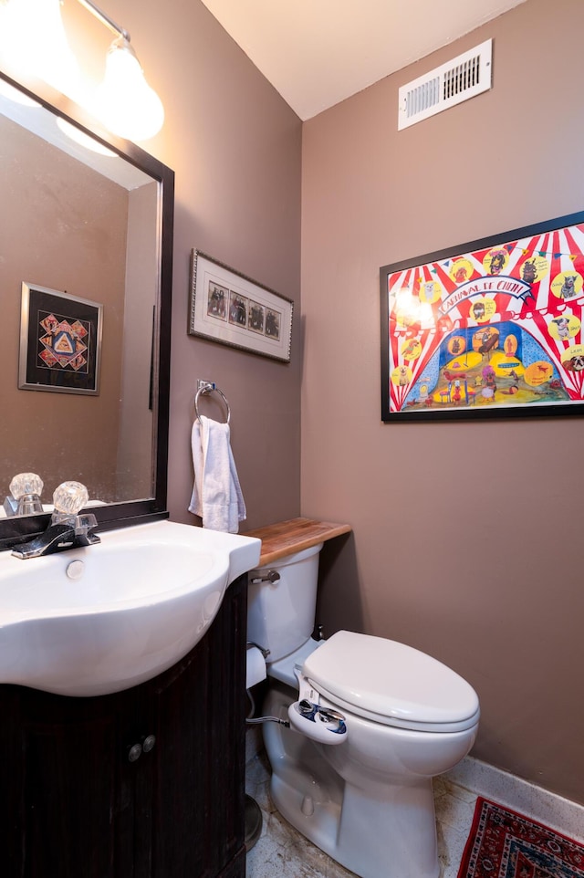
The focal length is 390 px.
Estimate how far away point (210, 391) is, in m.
1.228
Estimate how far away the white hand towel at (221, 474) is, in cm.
118.2
